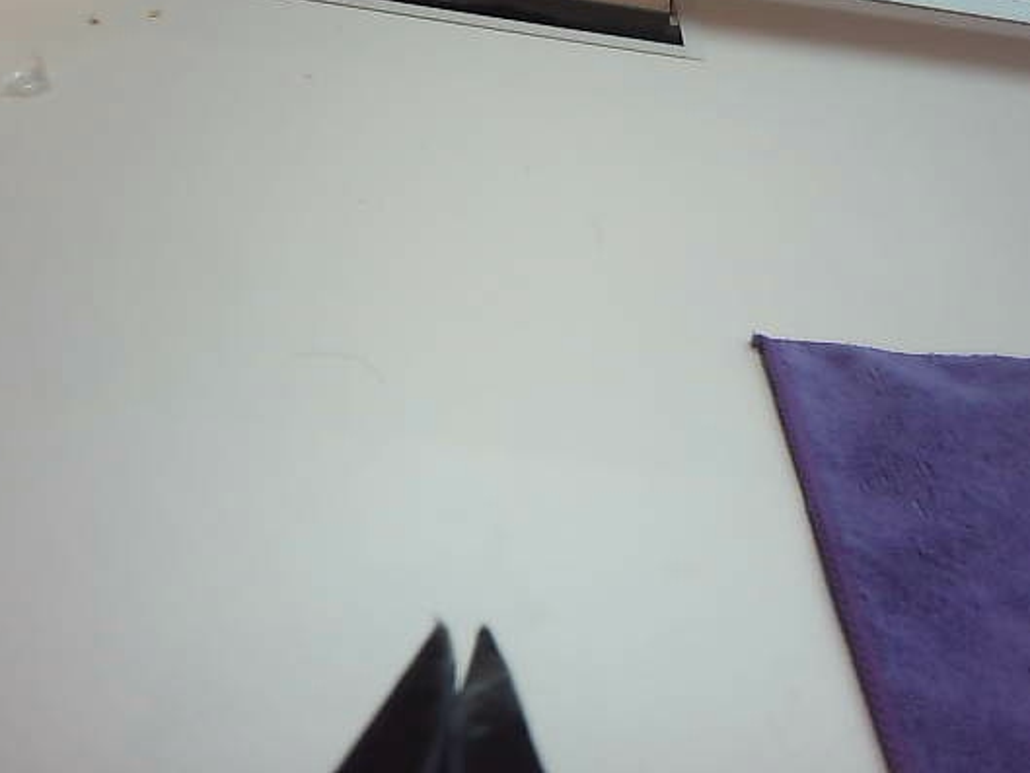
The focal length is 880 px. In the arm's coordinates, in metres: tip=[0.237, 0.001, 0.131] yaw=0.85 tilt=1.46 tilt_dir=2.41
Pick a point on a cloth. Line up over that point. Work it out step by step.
Cloth: pixel (978, 489)
Where the gripper would land: below the picture
Error right in the picture ≈ 0.154 m
Error up in the picture ≈ 0.139 m
Picture right, in the arm's axes = (cos(yaw), sin(yaw)) = (cos(0.85), sin(0.85)) = (0.660, 0.751)
Picture up, in the arm's axes = (-sin(yaw), cos(yaw)) = (-0.751, 0.660)
Move = error right × picture right + error up × picture up = 0.154 × (0.660, 0.751) + 0.139 × (-0.751, 0.660) = (-0.003, 0.207) m
New position = tip + move = (0.237, 0.001) + (-0.003, 0.207) = (0.234, 0.208) m
Distance to move = √((-0.003)² + 0.207²) = 0.207 m
Lined up before moving (within 0.02 m)? 0.207 ≥ 0.02, so no
